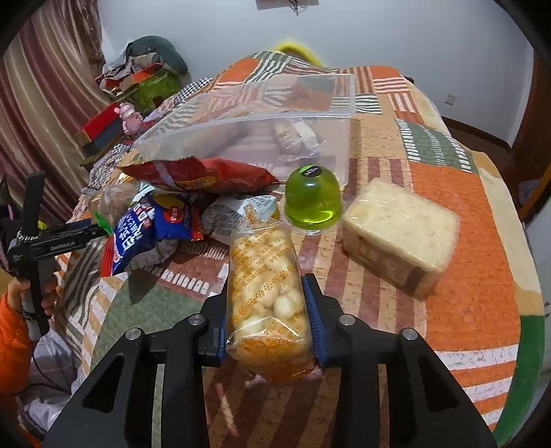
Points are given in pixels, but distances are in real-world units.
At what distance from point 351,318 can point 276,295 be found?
3.3 centimetres

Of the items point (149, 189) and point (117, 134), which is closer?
point (149, 189)

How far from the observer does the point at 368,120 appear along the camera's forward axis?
24.4 centimetres

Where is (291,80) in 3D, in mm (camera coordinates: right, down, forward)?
(29, -201, 237)

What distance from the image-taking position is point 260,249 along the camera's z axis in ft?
0.354

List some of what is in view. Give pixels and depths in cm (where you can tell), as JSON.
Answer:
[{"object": "patchwork cover", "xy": [465, 275]}, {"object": "clear plastic box", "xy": [261, 131]}, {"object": "wrapped cake slice", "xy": [401, 231], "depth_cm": 10.7}, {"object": "green jelly cup", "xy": [313, 200], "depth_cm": 15.4}]

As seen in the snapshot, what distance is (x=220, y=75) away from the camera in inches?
24.83

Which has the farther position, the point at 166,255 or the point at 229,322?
the point at 166,255

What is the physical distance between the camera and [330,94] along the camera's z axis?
0.235 metres

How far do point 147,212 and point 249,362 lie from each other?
0.129 metres

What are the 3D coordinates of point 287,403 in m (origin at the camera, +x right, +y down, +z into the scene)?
(0.009, 0.090, 0.082)

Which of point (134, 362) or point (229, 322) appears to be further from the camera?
point (229, 322)

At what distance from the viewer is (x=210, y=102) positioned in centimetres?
29.9

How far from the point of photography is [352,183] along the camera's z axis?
18.6cm

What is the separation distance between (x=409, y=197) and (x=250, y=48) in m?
1.654

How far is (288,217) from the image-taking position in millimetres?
171

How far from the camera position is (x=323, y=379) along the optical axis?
0.087 m

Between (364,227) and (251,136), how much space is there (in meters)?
0.116
